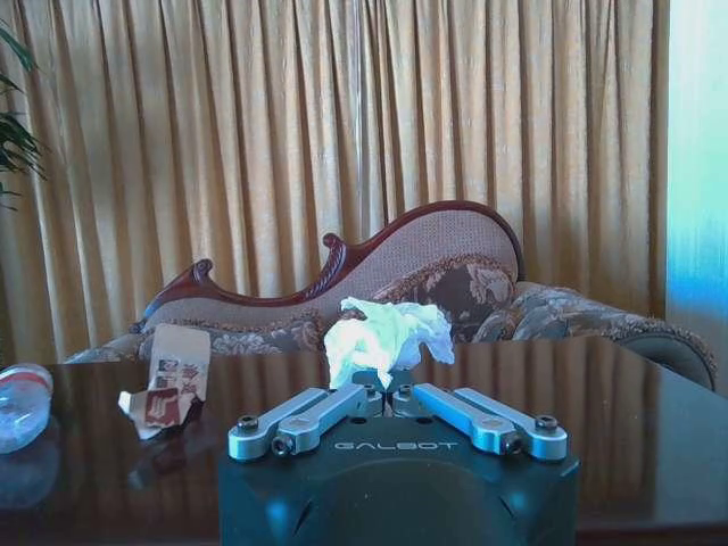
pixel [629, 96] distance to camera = 2.35 m
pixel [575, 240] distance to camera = 2.43 m
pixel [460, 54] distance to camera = 2.35 m
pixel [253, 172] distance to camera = 2.38 m
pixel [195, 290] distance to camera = 1.90 m
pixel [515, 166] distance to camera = 2.38 m
